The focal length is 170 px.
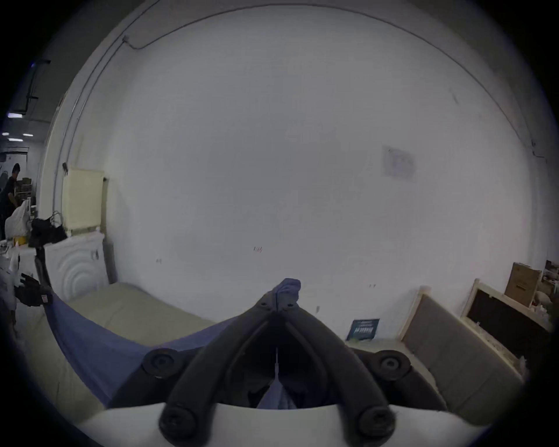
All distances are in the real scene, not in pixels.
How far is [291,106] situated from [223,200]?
583mm

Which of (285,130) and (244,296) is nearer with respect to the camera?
(285,130)

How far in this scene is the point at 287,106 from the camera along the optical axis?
692 millimetres

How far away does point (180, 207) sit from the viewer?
788 mm

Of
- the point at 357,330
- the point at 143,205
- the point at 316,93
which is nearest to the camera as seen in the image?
the point at 316,93

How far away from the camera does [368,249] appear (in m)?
0.721

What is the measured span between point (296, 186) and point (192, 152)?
1.901ft

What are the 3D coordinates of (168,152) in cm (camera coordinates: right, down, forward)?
(-65.1, -41.8, 77.0)

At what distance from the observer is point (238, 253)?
77.7 centimetres

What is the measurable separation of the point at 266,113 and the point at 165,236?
0.869 meters

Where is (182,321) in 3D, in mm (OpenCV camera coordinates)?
(-549, 547, 722)

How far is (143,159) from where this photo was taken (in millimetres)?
793

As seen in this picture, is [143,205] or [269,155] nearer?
[269,155]

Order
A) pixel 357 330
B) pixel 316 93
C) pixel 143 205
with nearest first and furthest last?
pixel 316 93 → pixel 357 330 → pixel 143 205

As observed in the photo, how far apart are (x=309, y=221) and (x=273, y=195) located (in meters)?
0.196

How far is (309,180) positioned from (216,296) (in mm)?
767

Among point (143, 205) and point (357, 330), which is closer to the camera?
point (357, 330)

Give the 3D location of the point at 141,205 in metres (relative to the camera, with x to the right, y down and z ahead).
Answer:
(-0.895, -0.122, 0.820)

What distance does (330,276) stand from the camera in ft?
2.452

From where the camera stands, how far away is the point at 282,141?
2.339 feet

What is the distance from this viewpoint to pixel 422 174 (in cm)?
65.6

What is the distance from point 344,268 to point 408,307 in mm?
546

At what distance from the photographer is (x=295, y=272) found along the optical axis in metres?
0.761
